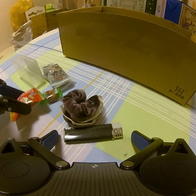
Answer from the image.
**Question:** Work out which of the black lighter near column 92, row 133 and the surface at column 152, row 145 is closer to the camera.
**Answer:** the surface at column 152, row 145

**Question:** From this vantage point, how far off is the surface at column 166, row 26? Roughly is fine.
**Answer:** about 25 centimeters

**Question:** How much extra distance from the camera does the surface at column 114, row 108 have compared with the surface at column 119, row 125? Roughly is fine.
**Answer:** about 3 centimeters

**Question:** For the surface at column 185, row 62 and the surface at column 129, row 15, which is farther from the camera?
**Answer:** the surface at column 129, row 15

